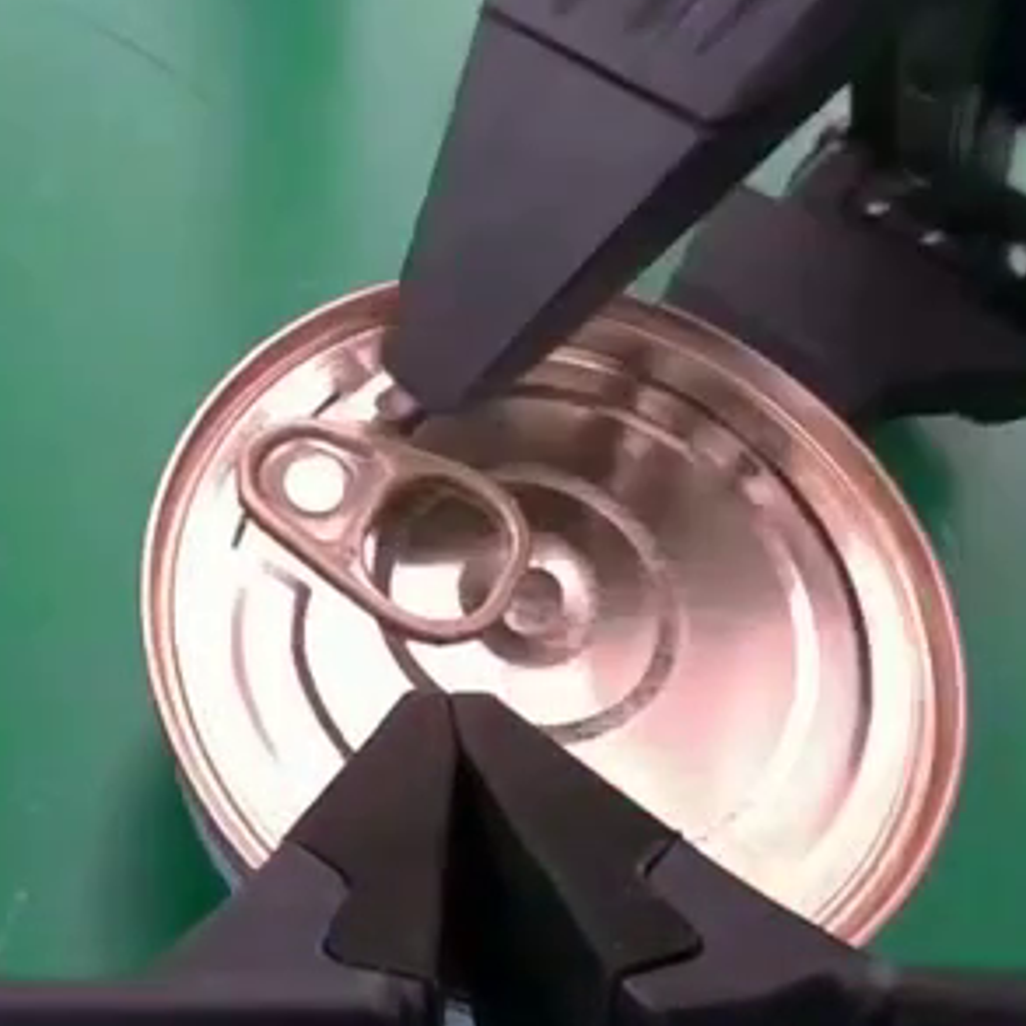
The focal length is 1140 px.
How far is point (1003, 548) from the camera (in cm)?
14.7
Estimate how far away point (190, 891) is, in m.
0.11
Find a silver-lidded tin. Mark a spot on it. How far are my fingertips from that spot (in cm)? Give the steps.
Where the fingertips would meet: at (457, 757), depth: about 11.0 cm
Silver-lidded tin: at (688, 600), depth: about 12.0 cm
Forward = object depth - fingertip depth = 12.0 - 11.0 = 1.0 cm
Right of the fingertips: about 2.6 cm
Down from the fingertips: about -1.5 cm
Total distance = sqrt(forward^2 + right^2 + down^2) = sqrt(1.0^2 + 2.6^2 + (-1.5)^2) = 3.2 cm
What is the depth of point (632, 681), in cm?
11.6
